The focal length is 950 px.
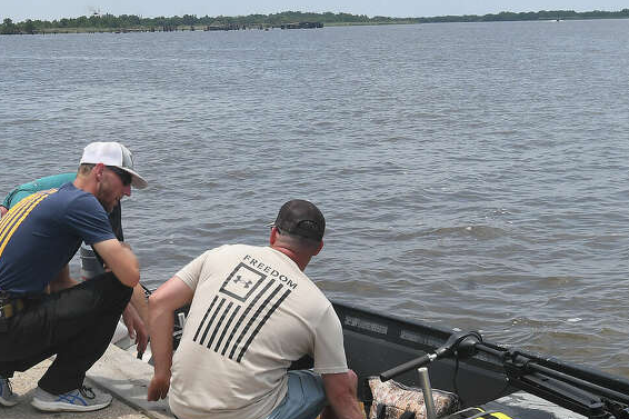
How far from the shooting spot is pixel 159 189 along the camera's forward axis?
19.1m

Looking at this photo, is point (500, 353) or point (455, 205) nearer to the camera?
point (500, 353)

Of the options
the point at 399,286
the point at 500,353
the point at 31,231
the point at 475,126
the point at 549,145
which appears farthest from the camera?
the point at 475,126

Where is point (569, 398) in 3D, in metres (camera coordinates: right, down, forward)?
(1.42, 1.05, 5.45)

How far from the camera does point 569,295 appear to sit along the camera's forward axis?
38.7 feet

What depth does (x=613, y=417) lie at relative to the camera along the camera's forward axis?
527cm

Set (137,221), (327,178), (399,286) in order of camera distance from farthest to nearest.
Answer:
(327,178), (137,221), (399,286)

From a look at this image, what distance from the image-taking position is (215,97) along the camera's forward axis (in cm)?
4512

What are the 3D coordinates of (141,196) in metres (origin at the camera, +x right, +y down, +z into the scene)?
(-3.42, -0.26, 18.54)

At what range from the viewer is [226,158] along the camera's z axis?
23559 millimetres

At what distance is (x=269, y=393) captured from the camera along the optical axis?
4.43m

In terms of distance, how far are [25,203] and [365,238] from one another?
10150 mm

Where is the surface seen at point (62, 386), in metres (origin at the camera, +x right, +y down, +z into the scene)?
(-1.30, 0.91, 4.86)

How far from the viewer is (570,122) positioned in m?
31.7

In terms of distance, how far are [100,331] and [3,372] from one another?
0.56 meters

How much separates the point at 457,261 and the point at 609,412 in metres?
8.13

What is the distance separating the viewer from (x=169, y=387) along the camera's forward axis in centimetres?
484

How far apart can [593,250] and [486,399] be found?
827cm

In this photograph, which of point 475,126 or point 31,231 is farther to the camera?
point 475,126

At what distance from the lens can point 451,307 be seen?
1133 centimetres

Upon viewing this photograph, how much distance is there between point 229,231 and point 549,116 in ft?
71.2

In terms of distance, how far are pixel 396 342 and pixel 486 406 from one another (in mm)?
819
